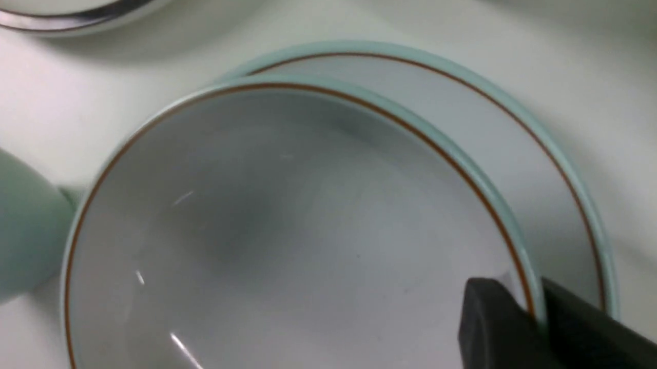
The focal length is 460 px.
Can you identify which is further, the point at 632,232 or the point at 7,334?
the point at 7,334

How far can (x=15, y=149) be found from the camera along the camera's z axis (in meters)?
0.225

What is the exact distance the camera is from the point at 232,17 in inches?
8.45

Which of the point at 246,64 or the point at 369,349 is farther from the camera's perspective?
the point at 246,64

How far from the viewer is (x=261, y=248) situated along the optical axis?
0.175 m

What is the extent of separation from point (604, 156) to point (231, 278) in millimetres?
148

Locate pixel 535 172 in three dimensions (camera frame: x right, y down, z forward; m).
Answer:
(0.074, -0.008, 0.175)

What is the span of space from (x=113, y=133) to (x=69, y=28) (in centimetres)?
4.8

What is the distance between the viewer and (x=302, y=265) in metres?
0.174

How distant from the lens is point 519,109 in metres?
0.181

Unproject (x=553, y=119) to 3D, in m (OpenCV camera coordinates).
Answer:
(0.084, -0.029, 0.182)

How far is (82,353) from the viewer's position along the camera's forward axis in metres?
0.162

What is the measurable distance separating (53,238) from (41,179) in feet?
0.088

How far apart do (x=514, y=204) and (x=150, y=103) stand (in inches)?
6.46

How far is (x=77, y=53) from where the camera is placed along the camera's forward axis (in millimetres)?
227

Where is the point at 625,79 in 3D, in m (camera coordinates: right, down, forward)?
(0.110, -0.044, 0.179)

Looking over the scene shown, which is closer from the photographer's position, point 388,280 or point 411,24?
point 388,280

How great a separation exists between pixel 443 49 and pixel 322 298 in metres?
0.112

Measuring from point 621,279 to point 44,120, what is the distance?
258mm

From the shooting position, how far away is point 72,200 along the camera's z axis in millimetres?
214

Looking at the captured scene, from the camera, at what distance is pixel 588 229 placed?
0.554 ft
